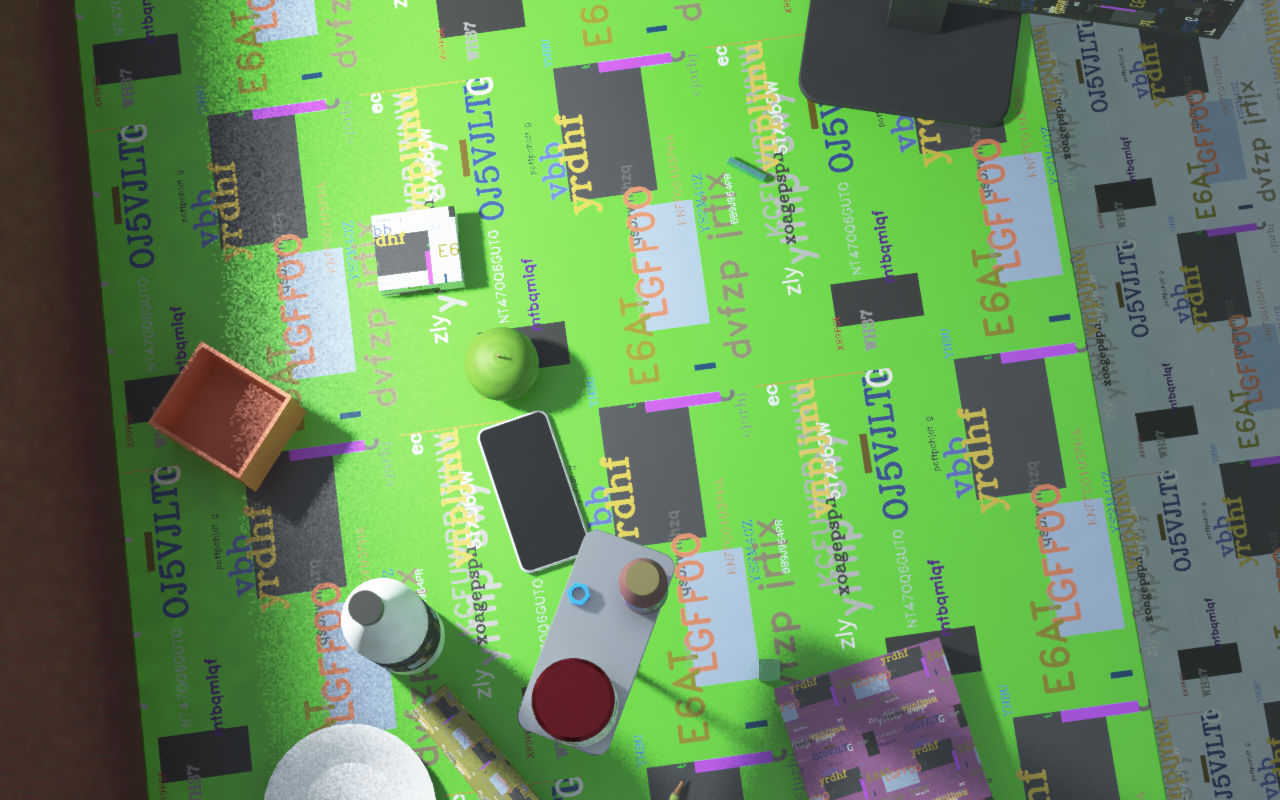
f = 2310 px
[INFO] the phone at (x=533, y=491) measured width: 0.07 m
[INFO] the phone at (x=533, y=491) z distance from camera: 2.32 m
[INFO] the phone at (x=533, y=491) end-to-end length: 0.15 m
